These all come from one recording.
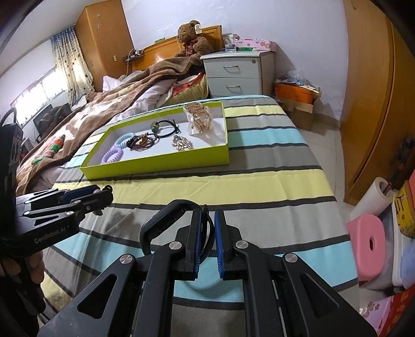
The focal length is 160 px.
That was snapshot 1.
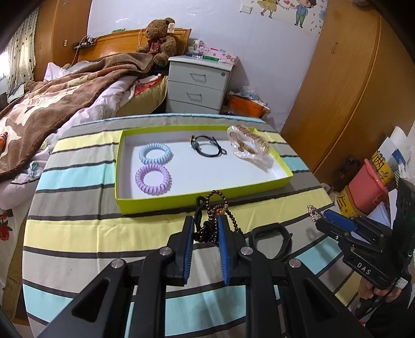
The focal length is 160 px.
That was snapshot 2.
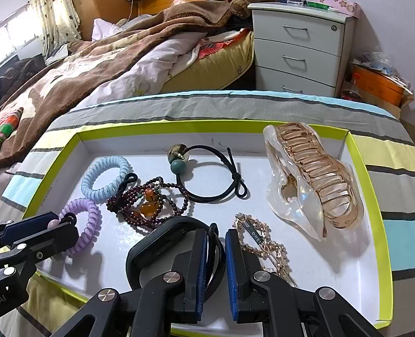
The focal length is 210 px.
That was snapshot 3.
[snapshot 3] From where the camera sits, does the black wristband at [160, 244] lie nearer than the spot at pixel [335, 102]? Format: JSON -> {"value": true}
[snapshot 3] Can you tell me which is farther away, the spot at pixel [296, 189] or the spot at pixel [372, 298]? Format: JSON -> {"value": "spot at pixel [296, 189]"}
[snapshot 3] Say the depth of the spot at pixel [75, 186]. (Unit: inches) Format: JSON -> {"value_in": 7.5}
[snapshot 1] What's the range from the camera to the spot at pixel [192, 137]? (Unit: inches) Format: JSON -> {"value_in": 10.8}
